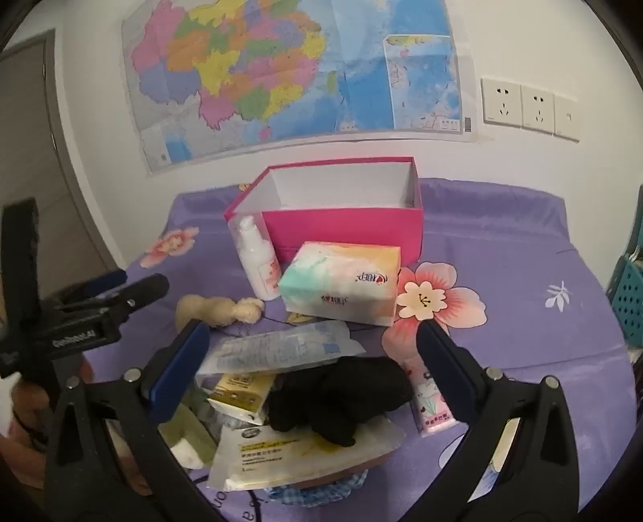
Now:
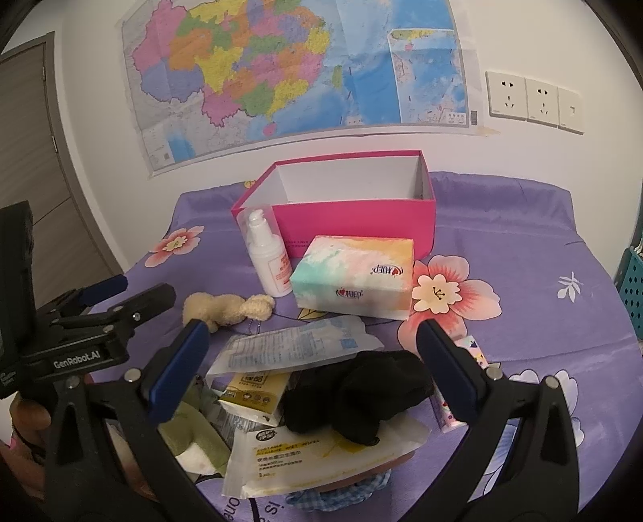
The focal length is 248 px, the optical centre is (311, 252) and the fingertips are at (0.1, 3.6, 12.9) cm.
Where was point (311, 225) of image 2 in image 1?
[301, 231]
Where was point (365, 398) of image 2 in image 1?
[344, 401]
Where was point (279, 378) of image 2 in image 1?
[264, 380]
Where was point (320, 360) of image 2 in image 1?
[303, 363]
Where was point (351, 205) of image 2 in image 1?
[339, 213]
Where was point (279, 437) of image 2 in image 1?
[263, 435]
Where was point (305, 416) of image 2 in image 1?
[287, 416]
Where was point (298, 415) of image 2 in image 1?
[281, 415]
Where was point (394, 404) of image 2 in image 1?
[371, 408]
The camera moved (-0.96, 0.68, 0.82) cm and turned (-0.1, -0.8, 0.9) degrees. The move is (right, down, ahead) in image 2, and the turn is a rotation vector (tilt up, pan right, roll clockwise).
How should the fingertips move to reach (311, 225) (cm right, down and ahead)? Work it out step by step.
Same point in image 1: (301, 231)
Lens distortion: small
Without the rotation = (301, 231) rotated by (0.1, 0.8, -0.9) degrees = (304, 231)
Shift in x = 304 − 311 = -7 px, too small to triangulate
Depth ≈ 32.5 cm
Right of the camera = (x − centre x) × depth / focal length = (311 − 311) × 32.5 / 248 = 0.0 cm
Down from the camera = (y − centre y) × depth / focal length = (225 − 252) × 32.5 / 248 = -3.5 cm
Offset = (right, down, depth) − fingertips = (0.0, -3.5, 32.5) − (0.1, 3.6, 12.9) = (-0.1, -7.1, 19.6) cm
Between the fingers? no
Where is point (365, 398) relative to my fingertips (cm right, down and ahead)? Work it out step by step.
Same point in image 1: (344, 401)
Lens distortion: too large to triangulate
Depth ≈ 12.7 cm
Right of the camera ≈ 3.2 cm
Down from the camera ≈ 8.8 cm
Offset = (right, down, depth) − fingertips = (3.2, 8.8, 12.7) − (0.1, 3.6, 12.9) = (3.1, 5.2, -0.2) cm
Between the fingers? no
